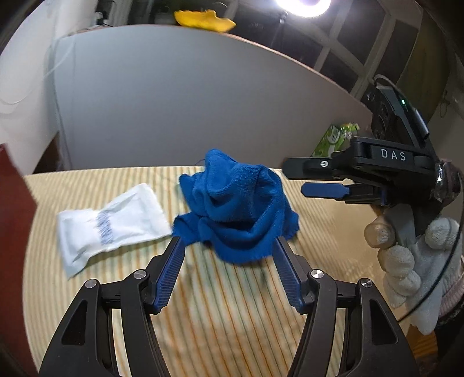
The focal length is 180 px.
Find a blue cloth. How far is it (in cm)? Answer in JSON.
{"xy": [239, 204], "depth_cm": 15.9}
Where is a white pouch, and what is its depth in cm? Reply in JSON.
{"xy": [134, 217], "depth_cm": 16.5}
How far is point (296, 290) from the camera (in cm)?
7.1
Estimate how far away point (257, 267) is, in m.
0.178
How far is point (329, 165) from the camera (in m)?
0.117
